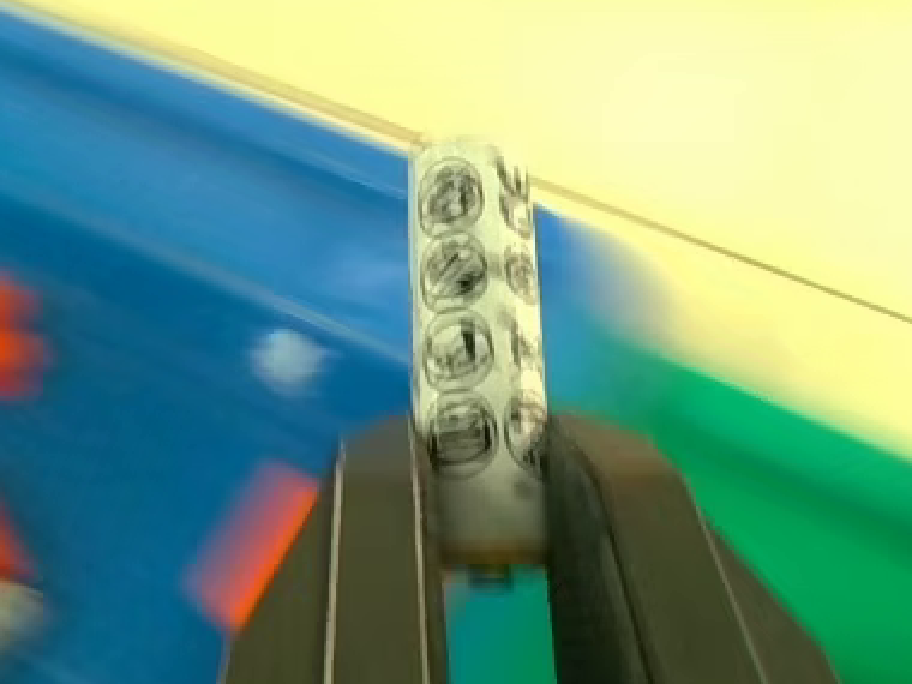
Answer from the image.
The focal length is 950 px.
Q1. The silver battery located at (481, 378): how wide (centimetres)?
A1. About 1.3 cm

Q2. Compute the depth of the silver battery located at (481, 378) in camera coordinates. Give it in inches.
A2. About 3.7 in

